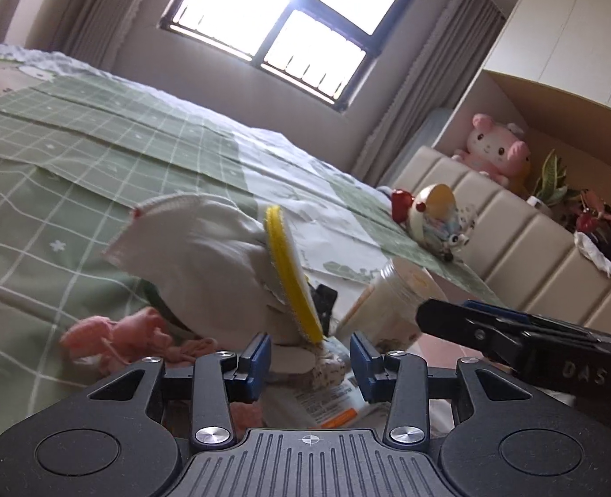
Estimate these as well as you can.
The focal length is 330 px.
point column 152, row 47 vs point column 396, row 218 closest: point column 396, row 218
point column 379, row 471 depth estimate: 49 mm
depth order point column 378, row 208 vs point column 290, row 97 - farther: point column 290, row 97
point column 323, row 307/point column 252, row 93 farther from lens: point column 252, row 93
